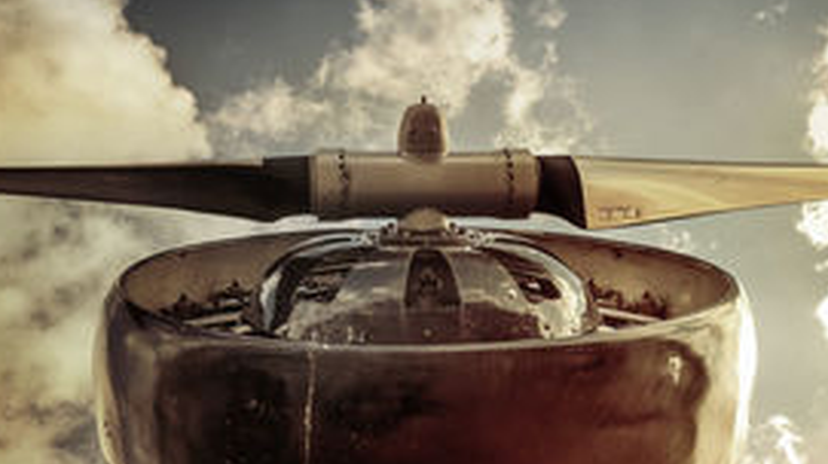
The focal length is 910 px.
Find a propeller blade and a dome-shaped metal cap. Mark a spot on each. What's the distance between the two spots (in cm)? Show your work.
Propeller blade: at (105, 181), depth ≈ 161.2 cm
Dome-shaped metal cap: at (423, 291), depth ≈ 163.7 cm
Difference in the image plane ≈ 59.9 cm
Depth difference = 163.7 − 161.2 = 2.5 cm
Distance = √(difference in the image plane² + depth difference²) = √(59.9² + 2.5²) = 60.0 cm
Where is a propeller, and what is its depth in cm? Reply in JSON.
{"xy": [414, 187], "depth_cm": 163.7}
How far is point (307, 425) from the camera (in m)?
1.15
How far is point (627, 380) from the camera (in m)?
1.18
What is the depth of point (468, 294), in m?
1.64
